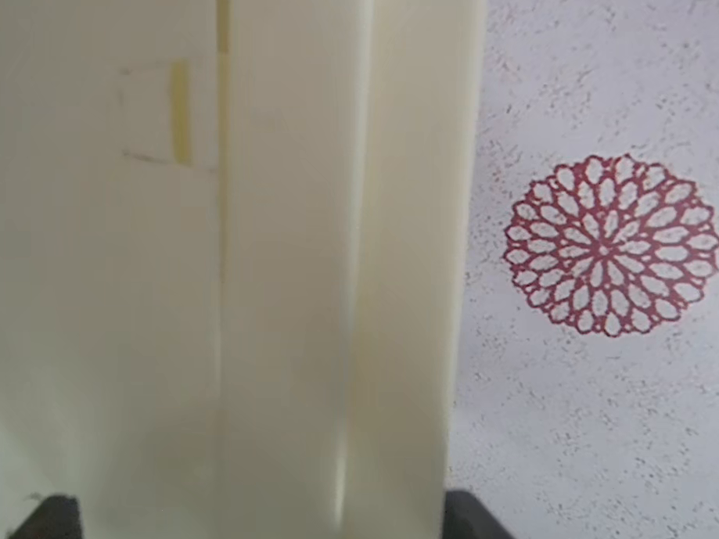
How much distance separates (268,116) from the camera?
0.065m

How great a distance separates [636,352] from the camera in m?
0.564

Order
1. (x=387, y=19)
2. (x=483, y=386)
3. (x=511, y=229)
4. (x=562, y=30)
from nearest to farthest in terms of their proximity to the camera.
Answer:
(x=387, y=19)
(x=562, y=30)
(x=511, y=229)
(x=483, y=386)

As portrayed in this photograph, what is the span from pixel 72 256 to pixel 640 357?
57.8 cm

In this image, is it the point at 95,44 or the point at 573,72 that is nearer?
the point at 95,44

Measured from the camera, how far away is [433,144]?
64 mm

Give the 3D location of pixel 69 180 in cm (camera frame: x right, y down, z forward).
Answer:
(-4.8, -1.4, 8.0)

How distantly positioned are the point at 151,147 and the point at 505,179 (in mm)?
509

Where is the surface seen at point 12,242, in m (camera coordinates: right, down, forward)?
(-0.064, -0.005, 0.088)

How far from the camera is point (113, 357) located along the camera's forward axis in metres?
0.085

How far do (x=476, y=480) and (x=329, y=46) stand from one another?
67.2cm

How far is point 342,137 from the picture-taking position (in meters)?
0.064

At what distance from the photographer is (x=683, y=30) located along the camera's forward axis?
1.514ft

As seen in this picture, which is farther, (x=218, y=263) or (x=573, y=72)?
(x=573, y=72)

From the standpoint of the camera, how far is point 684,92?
0.478 metres

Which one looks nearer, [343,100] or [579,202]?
[343,100]

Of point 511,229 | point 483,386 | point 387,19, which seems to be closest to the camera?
point 387,19

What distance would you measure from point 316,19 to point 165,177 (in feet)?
0.098

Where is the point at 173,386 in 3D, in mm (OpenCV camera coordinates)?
(-30, 17, 82)

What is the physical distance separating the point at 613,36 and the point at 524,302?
24.8 cm

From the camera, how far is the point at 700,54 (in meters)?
0.464

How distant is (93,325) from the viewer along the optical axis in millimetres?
85
